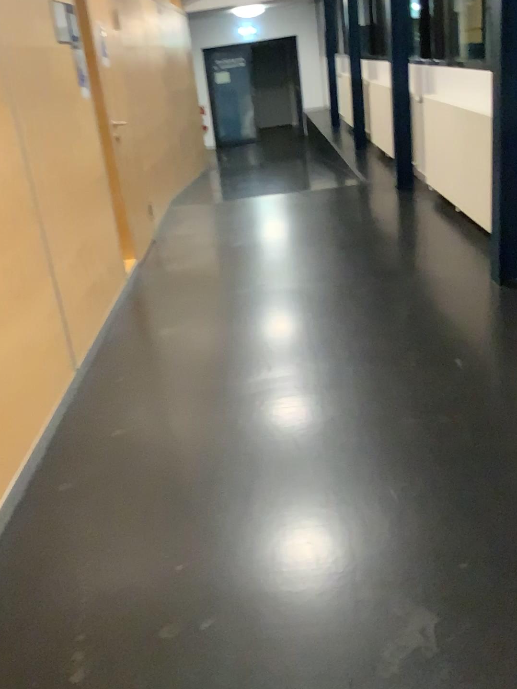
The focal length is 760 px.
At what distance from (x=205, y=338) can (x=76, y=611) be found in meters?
2.20

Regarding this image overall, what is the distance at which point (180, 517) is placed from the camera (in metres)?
2.54

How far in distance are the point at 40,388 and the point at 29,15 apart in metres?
1.85

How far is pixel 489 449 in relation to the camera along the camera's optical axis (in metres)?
2.73

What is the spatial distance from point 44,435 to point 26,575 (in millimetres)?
965

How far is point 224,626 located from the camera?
2.02 meters

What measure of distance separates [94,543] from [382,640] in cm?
101

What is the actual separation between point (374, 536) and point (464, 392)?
1050mm

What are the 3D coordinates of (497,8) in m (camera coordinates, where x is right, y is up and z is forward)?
(1.31, 1.85, 4.29)

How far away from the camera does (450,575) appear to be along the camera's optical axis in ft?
6.92

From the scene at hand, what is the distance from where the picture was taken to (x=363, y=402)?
3197 millimetres

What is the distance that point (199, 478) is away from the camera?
2.78m

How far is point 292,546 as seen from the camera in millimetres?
2316

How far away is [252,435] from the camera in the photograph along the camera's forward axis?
3042 mm

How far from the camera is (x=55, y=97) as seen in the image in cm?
403

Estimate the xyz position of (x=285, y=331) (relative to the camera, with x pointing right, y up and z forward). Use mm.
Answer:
(143, 70, 4119)

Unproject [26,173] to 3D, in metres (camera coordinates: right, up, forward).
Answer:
(-1.03, 0.76, 3.39)

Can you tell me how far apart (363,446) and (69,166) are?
7.69 feet
